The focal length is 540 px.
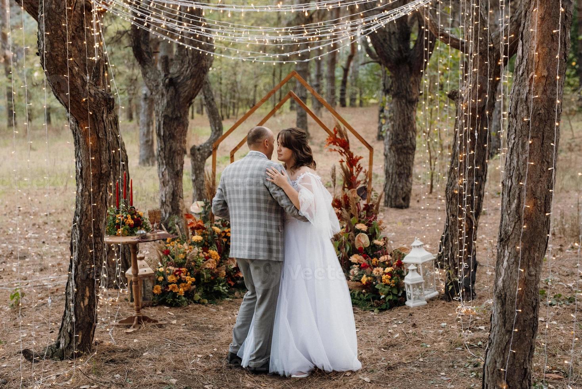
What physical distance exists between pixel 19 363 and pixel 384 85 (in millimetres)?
8759

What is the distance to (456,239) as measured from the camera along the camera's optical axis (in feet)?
18.3

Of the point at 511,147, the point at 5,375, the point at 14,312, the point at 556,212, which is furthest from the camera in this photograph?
the point at 556,212

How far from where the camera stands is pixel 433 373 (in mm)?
4004

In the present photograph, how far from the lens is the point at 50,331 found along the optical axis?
491 centimetres

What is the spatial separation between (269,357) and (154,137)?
58.0 ft

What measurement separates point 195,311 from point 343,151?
261 centimetres

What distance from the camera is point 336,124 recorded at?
6.16m

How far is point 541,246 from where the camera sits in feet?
10.6

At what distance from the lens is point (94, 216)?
4.16m

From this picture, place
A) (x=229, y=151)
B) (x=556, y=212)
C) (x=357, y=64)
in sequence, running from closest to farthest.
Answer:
(x=556, y=212), (x=229, y=151), (x=357, y=64)

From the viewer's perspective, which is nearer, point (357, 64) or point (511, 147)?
point (511, 147)

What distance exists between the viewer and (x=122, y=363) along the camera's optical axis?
4.23 metres

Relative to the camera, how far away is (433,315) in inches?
209

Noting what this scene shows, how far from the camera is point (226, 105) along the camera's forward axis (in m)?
24.8

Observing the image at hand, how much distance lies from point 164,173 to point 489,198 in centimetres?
703

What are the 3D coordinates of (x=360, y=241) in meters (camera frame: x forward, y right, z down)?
(6.27, 0.82, 0.55)

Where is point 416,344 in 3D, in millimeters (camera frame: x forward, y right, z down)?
(4648, 1085, 1294)

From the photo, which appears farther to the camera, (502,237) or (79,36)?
(79,36)

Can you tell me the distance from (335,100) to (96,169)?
72.1 ft

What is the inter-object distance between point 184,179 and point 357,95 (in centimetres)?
1336

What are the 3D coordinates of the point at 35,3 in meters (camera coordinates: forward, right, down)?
(5.06, -2.41, -1.79)

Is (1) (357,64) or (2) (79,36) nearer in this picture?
(2) (79,36)
